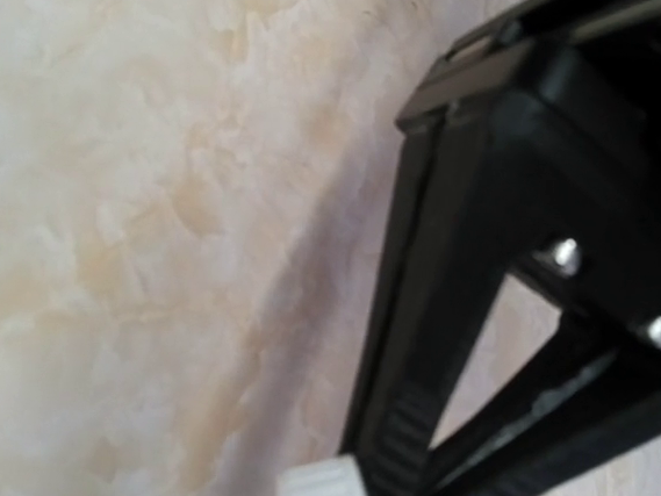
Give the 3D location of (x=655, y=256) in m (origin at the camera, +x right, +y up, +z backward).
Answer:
(0.045, -0.001, -0.075)

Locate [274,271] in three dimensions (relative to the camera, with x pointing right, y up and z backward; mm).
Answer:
(-19, -8, -198)

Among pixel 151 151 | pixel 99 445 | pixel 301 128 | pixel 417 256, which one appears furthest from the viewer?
pixel 301 128

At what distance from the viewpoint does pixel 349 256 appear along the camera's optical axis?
0.741 ft

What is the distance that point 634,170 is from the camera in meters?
0.07

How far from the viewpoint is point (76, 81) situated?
154 millimetres

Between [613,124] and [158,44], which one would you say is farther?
[158,44]

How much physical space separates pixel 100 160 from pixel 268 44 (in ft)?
0.28

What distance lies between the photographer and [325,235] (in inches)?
8.58

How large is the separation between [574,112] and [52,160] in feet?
0.42

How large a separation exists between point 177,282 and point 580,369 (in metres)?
0.11

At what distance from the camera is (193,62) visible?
0.18 m

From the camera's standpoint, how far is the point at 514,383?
0.11 meters

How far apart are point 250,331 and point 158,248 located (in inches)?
1.61

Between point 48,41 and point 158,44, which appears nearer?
point 48,41

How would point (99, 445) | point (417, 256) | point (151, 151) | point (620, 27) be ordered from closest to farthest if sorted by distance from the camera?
point (620, 27)
point (417, 256)
point (99, 445)
point (151, 151)

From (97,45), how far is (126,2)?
19 mm

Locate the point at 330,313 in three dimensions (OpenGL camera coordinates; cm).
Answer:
(0.0, -2.4, -21.4)

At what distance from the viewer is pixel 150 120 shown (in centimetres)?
17.0

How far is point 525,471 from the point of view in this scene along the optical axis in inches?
3.69

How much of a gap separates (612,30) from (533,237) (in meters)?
0.03

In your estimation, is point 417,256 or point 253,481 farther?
point 253,481

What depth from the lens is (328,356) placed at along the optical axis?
21.0 centimetres
